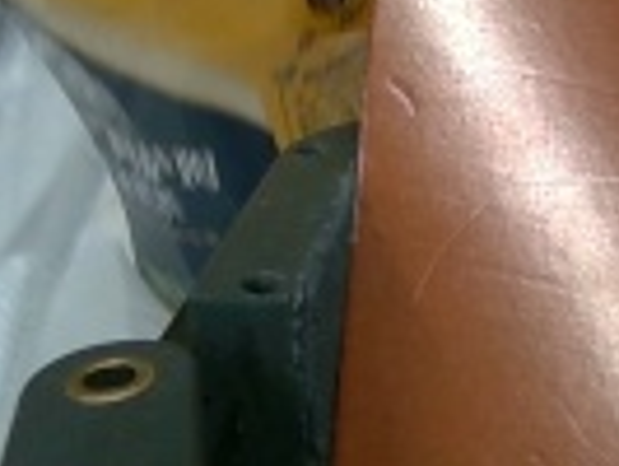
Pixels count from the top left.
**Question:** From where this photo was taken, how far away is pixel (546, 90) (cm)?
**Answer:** 8.9 cm

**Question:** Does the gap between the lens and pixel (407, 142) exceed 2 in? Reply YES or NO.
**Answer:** YES

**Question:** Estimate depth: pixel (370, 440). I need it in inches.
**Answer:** 3.0 in

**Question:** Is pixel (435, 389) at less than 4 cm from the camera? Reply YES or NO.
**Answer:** NO

